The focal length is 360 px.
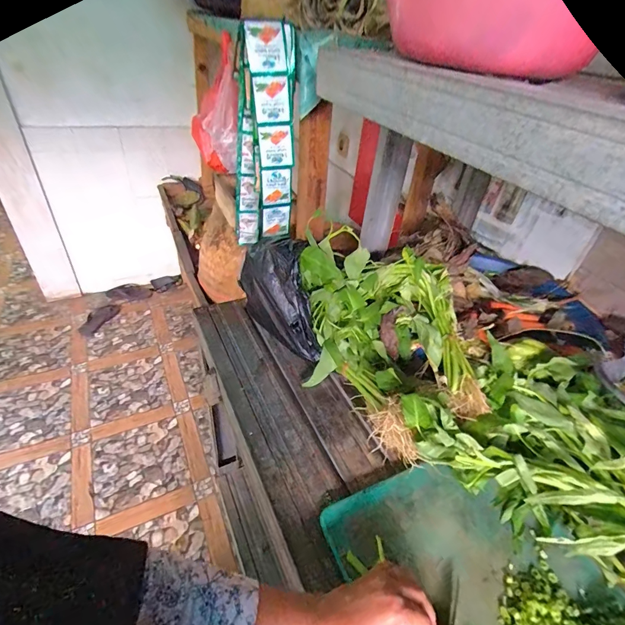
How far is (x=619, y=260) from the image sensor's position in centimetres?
79.5

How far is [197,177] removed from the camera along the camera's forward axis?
1.836 meters

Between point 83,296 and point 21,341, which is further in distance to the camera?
point 83,296

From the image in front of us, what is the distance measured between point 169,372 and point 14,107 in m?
1.331

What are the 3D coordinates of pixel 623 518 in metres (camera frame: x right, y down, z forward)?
(0.390, 0.258, 0.457)

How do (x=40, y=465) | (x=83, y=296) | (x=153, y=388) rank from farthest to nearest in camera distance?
1. (x=83, y=296)
2. (x=153, y=388)
3. (x=40, y=465)

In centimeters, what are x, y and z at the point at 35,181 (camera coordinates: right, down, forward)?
(-144.5, -68.3, 190.4)

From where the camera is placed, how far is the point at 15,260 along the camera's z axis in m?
2.294

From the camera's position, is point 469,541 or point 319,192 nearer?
point 469,541

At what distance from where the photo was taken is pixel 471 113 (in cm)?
37.5

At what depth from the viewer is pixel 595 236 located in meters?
0.814

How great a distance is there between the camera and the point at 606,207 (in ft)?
0.939

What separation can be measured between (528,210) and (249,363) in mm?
790

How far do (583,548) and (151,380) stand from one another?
5.550 feet

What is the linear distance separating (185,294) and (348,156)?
1280 millimetres

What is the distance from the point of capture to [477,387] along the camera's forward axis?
59.9 centimetres

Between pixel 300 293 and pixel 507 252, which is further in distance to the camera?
pixel 507 252

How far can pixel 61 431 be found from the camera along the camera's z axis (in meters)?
1.483

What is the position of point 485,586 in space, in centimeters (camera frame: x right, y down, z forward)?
(20.1, 31.9, 42.4)

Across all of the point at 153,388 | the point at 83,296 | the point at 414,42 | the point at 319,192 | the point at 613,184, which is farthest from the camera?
the point at 83,296

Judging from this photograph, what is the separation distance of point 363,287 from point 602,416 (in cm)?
43.1

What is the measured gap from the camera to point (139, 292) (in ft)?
7.041

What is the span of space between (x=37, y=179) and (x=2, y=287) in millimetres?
688
